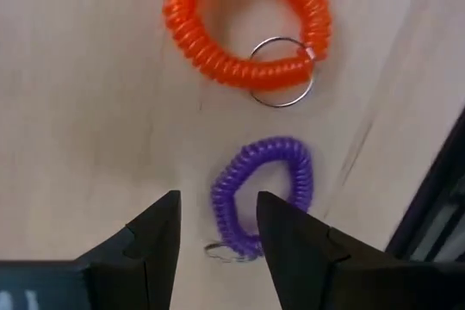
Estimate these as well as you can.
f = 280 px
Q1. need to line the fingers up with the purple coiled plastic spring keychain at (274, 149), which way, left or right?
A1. Right

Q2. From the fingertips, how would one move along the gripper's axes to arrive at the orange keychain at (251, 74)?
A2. Right by 0.9 centimeters, up by 4.9 centimeters, forward by 0.8 centimeters

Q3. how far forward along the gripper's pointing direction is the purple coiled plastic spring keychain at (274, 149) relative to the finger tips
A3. 1.5 centimeters

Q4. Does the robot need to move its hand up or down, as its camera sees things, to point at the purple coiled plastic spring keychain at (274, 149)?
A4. Up

